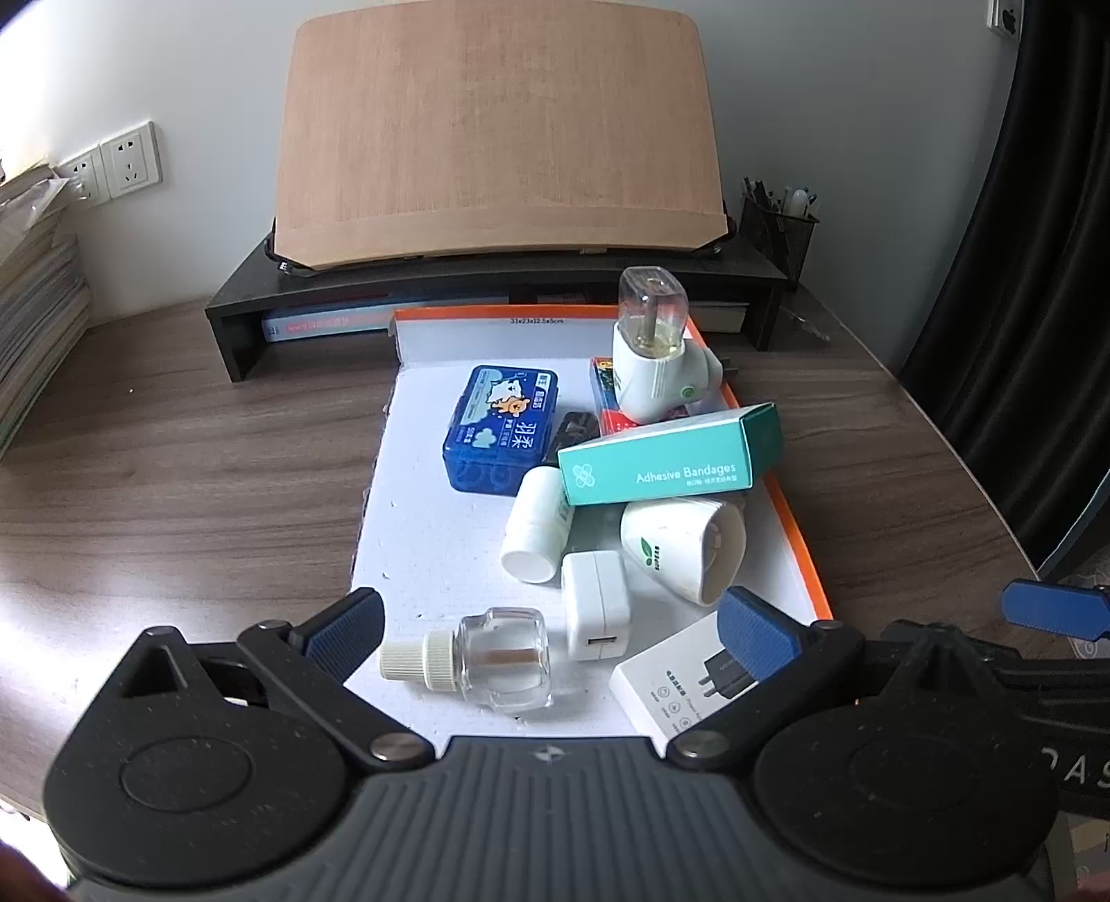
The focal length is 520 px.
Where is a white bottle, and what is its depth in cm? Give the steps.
Pixel: (538, 527)
Endpoints: (525, 582), (552, 466)
Size in pixels = sqrt((552 - 525)^2 + (582 - 466)^2) = 119 px
Real size: about 6.4 cm
Distance = focal length * real size / size in pixels = 520 * 6.4 / 119 = 28.0 cm
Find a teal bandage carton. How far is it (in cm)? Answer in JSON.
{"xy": [711, 452], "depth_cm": 21.9}
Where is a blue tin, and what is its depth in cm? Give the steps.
Pixel: (499, 434)
Endpoints: (451, 422), (549, 437)
Size in pixels = sqrt((549 - 451)^2 + (437 - 422)^2) = 99 px
Real size: about 6.0 cm
Distance = focal length * real size / size in pixels = 520 * 6.0 / 99 = 31.5 cm
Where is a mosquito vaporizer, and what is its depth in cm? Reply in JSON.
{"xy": [660, 370], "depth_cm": 28.7}
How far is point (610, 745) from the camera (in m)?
0.061
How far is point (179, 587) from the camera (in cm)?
25.1
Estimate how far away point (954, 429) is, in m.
0.631
